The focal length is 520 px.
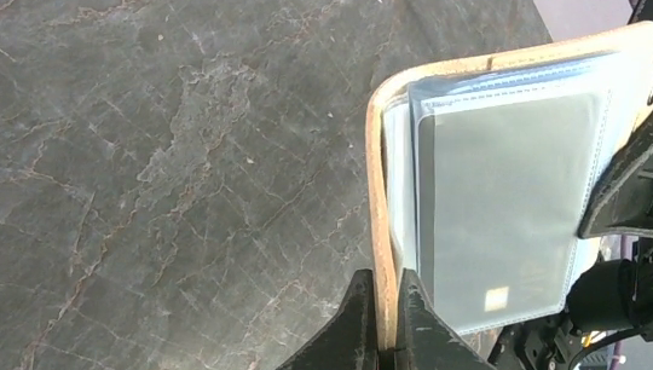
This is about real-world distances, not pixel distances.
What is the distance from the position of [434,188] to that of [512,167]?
0.024 m

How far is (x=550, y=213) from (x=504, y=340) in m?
0.274

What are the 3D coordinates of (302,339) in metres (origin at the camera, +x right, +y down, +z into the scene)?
(-0.012, 0.084, 0.286)

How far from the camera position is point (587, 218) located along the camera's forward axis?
16.4cm

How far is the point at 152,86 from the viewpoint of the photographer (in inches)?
10.70

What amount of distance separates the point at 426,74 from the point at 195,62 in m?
0.186

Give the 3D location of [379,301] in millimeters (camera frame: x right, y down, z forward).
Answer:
(12, 26, 114)

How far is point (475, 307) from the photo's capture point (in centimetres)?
17.7

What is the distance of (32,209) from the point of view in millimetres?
225

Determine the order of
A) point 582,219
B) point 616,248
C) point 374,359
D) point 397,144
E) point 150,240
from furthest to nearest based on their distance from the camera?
point 616,248 → point 150,240 → point 582,219 → point 397,144 → point 374,359

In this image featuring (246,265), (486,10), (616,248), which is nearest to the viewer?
(246,265)

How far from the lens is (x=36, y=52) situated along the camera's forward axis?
243 mm

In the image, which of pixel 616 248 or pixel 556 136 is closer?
pixel 556 136

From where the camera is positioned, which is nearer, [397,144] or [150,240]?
[397,144]

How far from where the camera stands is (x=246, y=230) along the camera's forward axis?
0.283 meters

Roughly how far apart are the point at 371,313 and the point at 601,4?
2.043 feet

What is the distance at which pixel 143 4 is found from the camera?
281 mm

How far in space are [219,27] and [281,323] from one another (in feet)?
0.548

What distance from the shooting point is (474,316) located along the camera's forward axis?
17.9 centimetres

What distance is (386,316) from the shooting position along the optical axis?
10.5 centimetres

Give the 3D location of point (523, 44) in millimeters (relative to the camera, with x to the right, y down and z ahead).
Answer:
(215, -154, 557)

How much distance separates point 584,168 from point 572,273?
1.81 inches

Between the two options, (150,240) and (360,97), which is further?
(360,97)
